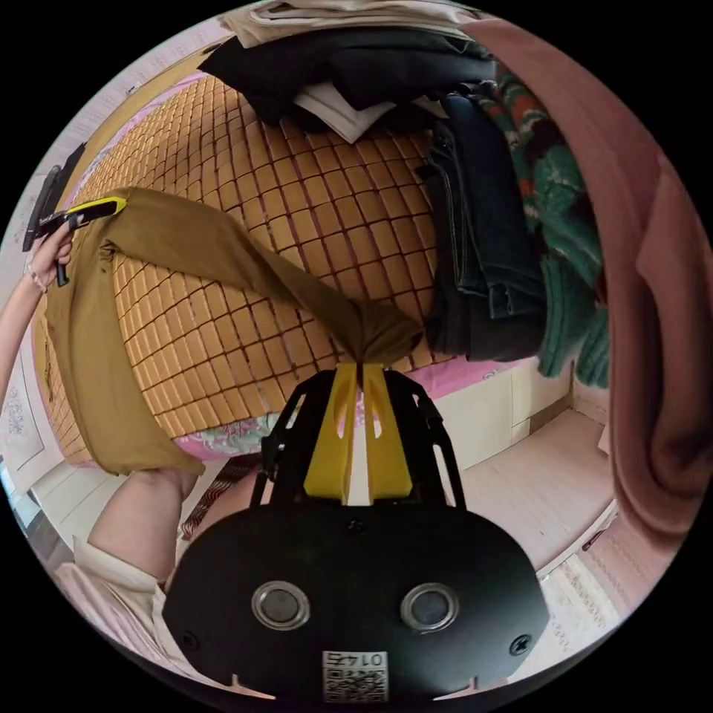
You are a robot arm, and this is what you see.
lens-to-spot at column 444, row 291 distance (millimeters) ... 170
distance camera to the spot at column 249, row 259 (millimeters) ... 169
foreground pick, the spot at column 413, row 281 vs the spot at column 506, row 411 ... spot at column 413, row 281
the spot at column 411, row 516 depth (from camera) (millimeters) ... 46
viewer distance to the spot at column 275, row 219 (millimeters) ... 166
measured distance the spot at column 256, row 362 to the spot at column 249, row 259 (millimeters) ... 100
the spot at column 256, row 362 depth (from camera) (millimeters) ... 195
